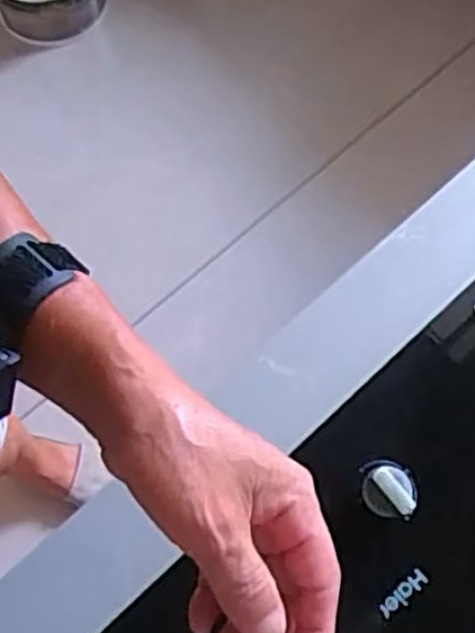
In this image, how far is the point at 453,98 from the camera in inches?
61.84

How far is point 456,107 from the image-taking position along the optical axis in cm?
157.1

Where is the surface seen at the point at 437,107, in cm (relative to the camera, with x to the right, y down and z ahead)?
(40.2, -42.2, 158.2)

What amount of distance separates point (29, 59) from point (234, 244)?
661 millimetres

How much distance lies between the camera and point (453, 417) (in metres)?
0.688

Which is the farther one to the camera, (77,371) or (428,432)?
(428,432)

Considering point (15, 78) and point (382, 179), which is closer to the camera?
point (382, 179)

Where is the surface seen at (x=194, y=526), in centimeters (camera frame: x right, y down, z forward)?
(-1.8, 8.8, 32.9)

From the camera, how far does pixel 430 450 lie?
687mm

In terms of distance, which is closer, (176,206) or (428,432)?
(428,432)

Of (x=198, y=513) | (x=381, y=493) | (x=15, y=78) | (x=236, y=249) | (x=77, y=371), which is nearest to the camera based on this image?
(x=198, y=513)

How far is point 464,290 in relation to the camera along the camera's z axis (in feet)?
2.305

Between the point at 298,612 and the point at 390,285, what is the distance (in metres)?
0.393

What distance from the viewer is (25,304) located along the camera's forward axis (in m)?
0.368

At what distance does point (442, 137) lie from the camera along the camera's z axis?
1.564 metres

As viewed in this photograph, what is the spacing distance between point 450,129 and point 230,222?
47.5 centimetres

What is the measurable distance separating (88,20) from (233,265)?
672 millimetres

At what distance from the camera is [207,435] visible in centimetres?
34.2

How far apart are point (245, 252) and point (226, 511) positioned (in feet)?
4.108

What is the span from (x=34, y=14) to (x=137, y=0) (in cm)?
26.0

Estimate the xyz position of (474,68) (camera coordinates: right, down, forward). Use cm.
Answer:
(46.9, -49.2, 155.5)

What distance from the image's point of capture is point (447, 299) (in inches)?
27.42

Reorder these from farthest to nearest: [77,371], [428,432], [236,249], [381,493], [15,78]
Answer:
[15,78] > [236,249] > [428,432] > [381,493] > [77,371]
